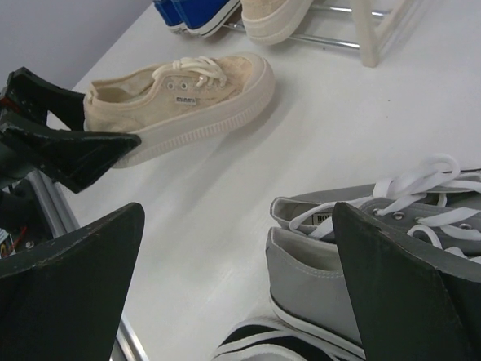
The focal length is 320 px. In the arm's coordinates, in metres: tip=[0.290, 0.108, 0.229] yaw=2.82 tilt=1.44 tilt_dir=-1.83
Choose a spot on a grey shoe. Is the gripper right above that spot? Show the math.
Grey shoe: at (309, 295)
Going straight down, the gripper lands at: (310, 277)
Gap right in the image ~ -0.004 m
Gap up in the image ~ -0.013 m
Image right, in the arm's axes = (cos(yaw), sin(yaw)) = (cos(2.82), sin(2.82)) = (-0.949, 0.316)
Image up, in the arm's axes = (-sin(yaw), cos(yaw)) = (-0.316, -0.949)
Move = gap right * image right + gap up * image up = -0.004 * (-0.949, 0.316) + (-0.013) * (-0.316, -0.949) = (0.008, 0.011) m
Goal = tip + move = (0.290, 0.108) + (0.008, 0.011) = (0.298, 0.119) m
Length of the move = sqrt(0.008**2 + 0.011**2) = 0.014 m
Lined up (within 0.02 m)? 0.014 < 0.02, so yes
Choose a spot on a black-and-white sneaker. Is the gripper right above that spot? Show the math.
Black-and-white sneaker: at (260, 338)
Going straight down, the gripper lands at: (310, 277)
Gap right in the image ~ -0.048 m
Gap up in the image ~ -0.043 m
Image right, in the arm's axes = (cos(yaw), sin(yaw)) = (cos(2.82), sin(2.82)) = (-0.949, 0.316)
Image up, in the arm's axes = (-sin(yaw), cos(yaw)) = (-0.316, -0.949)
Move = gap right * image right + gap up * image up = -0.048 * (-0.949, 0.316) + (-0.043) * (-0.316, -0.949) = (0.059, 0.026) m
Goal = tip + move = (0.290, 0.108) + (0.059, 0.026) = (0.349, 0.134) m
Length of the move = sqrt(0.059**2 + 0.026**2) = 0.064 m
Lined up (within 0.02 m)? 0.064 >= 0.02, so no
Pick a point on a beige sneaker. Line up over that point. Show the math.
Beige sneaker: at (178, 103)
Going straight down, the gripper lands at: (310, 277)
Gap right in the image ~ -0.121 m
Gap up in the image ~ 0.195 m
Image right, in the arm's axes = (cos(yaw), sin(yaw)) = (cos(2.82), sin(2.82)) = (-0.949, 0.316)
Image up, in the arm's axes = (-sin(yaw), cos(yaw)) = (-0.316, -0.949)
Move = gap right * image right + gap up * image up = -0.121 * (-0.949, 0.316) + 0.195 * (-0.316, -0.949) = (0.053, -0.223) m
Goal = tip + move = (0.290, 0.108) + (0.053, -0.223) = (0.343, -0.115) m
Length of the move = sqrt(0.053**2 + (-0.223)**2) = 0.229 m
Lined up already (within 0.02 m)? 0.229 >= 0.02, so no
